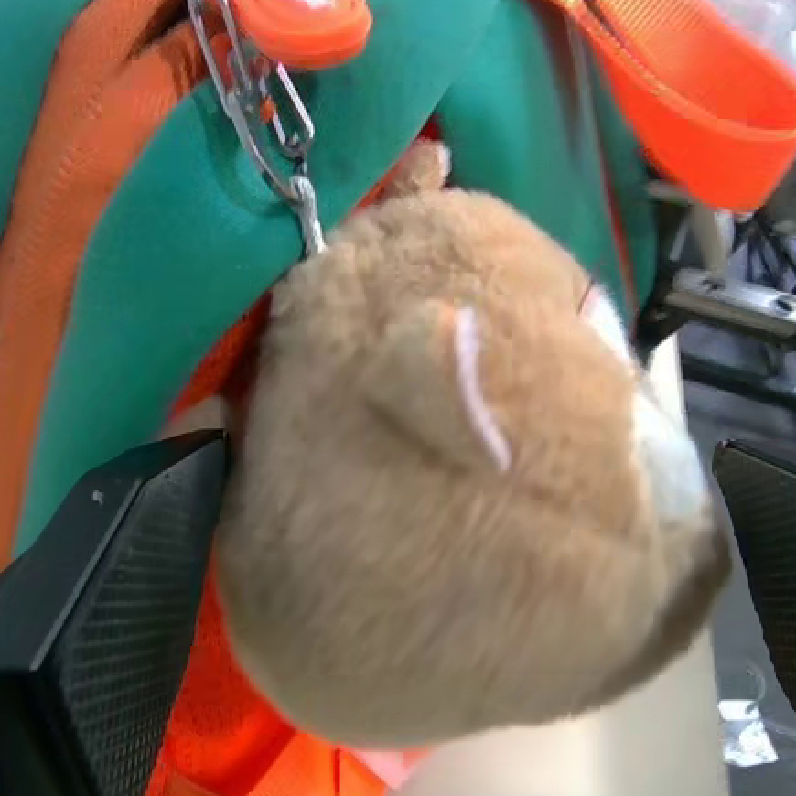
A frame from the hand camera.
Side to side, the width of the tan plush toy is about 6.2 cm.
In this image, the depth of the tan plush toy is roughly 8.0 cm.
